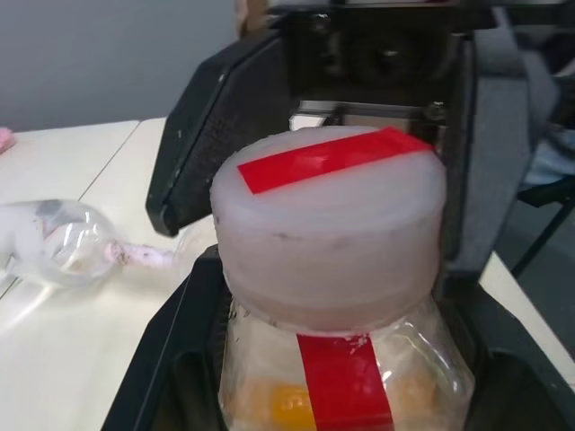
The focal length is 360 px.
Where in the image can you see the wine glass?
[62,241]

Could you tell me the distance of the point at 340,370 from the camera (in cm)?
5.9

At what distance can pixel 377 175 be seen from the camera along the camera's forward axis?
0.197 ft

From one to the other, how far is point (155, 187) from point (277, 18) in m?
0.066

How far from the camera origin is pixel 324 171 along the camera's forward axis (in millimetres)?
62

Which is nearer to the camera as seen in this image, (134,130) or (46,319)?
(46,319)

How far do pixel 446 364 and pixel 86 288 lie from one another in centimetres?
27.2

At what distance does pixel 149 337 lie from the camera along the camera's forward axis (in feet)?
0.210

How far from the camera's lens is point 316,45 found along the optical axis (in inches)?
4.04

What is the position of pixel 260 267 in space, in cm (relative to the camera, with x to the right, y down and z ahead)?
(-0.4, 0.8, 5.9)

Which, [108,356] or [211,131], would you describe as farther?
[108,356]

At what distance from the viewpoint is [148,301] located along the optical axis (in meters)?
0.252

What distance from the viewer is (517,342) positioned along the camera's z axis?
6.2cm

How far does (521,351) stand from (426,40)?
7.7 centimetres

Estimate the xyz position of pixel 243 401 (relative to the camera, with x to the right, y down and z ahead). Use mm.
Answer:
(-8, 33, 64)

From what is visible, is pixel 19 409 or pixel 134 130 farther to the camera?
pixel 134 130

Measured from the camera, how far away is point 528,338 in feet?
0.207

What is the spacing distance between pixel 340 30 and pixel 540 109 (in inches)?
2.19
